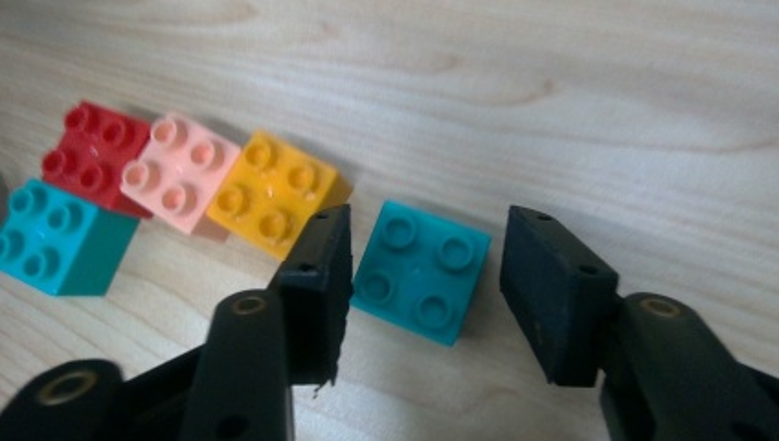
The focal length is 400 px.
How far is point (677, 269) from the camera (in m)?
0.115
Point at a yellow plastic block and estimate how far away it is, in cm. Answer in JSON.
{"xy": [276, 195], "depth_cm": 12.0}
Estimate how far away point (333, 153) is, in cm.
14.0
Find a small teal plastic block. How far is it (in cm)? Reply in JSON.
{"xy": [421, 272], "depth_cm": 11.3}
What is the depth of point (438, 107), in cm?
13.7
